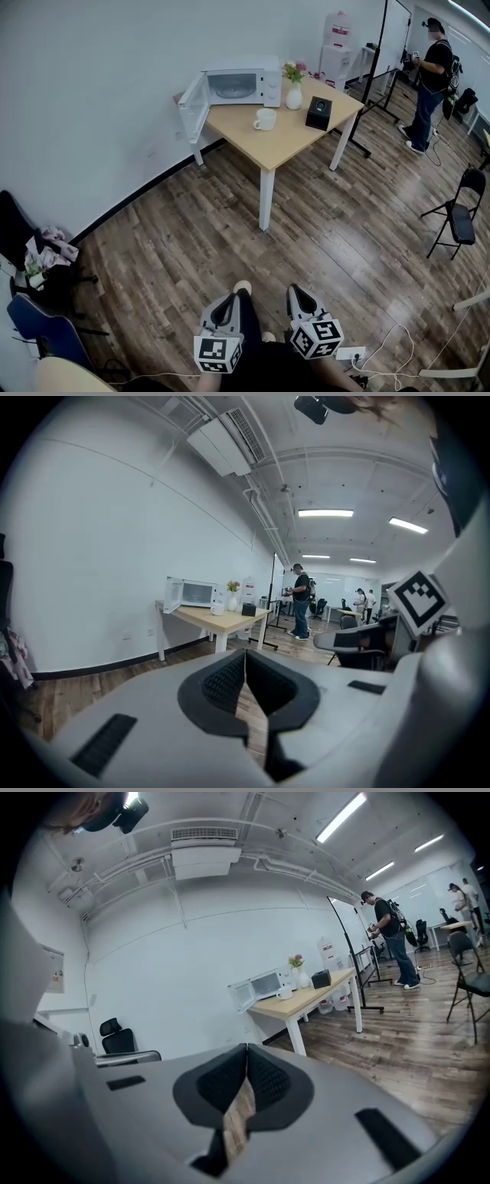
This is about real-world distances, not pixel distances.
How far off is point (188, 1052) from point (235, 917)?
2.137 m

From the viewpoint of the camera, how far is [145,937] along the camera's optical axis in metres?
1.278

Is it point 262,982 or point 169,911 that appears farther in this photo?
point 169,911

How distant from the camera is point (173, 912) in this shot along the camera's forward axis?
56.51 inches

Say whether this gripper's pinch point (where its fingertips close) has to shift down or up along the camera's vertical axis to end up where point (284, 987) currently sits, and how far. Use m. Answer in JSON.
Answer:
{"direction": "up", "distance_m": 0.052}

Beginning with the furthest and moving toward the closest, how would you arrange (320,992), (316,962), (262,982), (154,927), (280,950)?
(316,962)
(280,950)
(154,927)
(262,982)
(320,992)

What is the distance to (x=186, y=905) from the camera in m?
1.508

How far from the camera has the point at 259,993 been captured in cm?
124.8

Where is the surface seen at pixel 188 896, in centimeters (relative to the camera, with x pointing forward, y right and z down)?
(153.2, -98.2, -153.9)

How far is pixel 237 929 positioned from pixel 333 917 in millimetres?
3212

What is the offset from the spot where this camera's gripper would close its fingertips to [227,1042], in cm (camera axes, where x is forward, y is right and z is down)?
(138.7, -25.6, 69.8)

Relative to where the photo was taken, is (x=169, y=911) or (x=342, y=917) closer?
(x=342, y=917)

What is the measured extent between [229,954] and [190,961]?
0.560m

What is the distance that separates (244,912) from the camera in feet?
5.902

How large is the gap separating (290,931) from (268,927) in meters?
0.503

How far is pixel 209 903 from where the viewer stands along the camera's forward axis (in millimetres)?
1626

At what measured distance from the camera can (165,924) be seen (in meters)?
1.388

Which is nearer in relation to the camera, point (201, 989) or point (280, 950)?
point (201, 989)

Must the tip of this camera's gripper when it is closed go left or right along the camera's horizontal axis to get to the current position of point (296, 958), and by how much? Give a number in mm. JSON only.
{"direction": "right", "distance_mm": 460}

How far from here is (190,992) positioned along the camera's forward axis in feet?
4.655

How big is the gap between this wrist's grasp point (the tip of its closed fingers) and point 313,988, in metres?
0.953

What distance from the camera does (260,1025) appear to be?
1.673m

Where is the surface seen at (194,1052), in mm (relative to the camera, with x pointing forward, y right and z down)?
(1342, -701, 857)

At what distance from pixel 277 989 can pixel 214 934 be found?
3.973 ft

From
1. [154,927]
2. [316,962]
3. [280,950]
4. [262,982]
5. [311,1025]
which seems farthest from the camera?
[316,962]

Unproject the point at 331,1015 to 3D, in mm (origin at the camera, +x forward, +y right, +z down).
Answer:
(1697, 1443, 488)

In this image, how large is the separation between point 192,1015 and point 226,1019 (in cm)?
44.6
